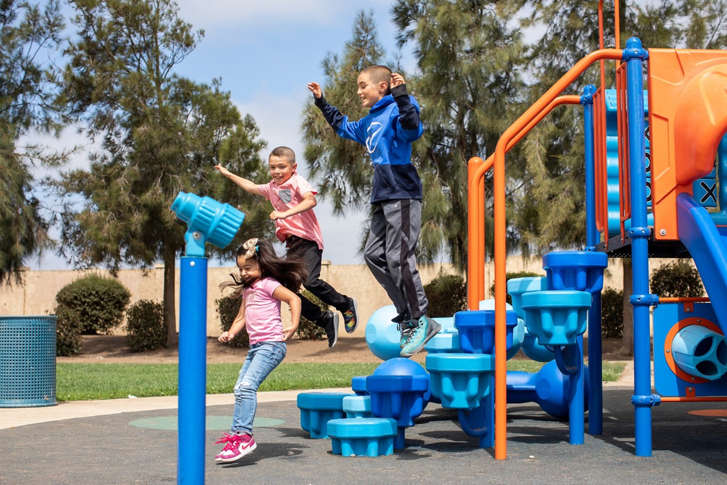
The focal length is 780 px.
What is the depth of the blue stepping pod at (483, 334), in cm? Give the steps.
Edges: (454, 325), (516, 325)
True size ≈ 37.6 cm
Size in the image = 516 − 454 = 62 px
Depth = focal length × true size / size in the image = 780 × 37.6 / 62 = 473.0 cm
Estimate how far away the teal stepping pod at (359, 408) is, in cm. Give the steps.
Edges: (342, 406), (370, 406)
True size ≈ 18.2 cm
Size in the image = 370 − 342 = 28 px
Depth = focal length × true size / size in the image = 780 × 18.2 / 28 = 507.0 cm
